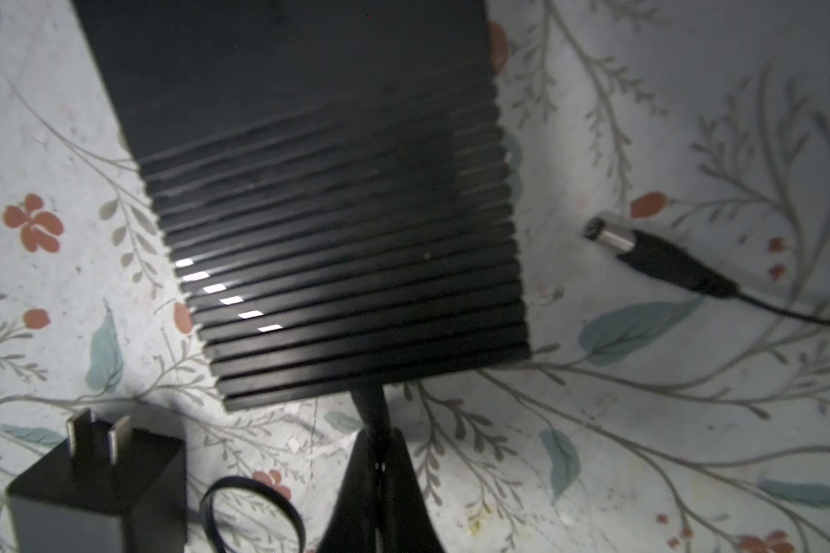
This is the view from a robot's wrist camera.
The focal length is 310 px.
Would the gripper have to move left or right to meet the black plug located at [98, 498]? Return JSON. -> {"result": "left"}
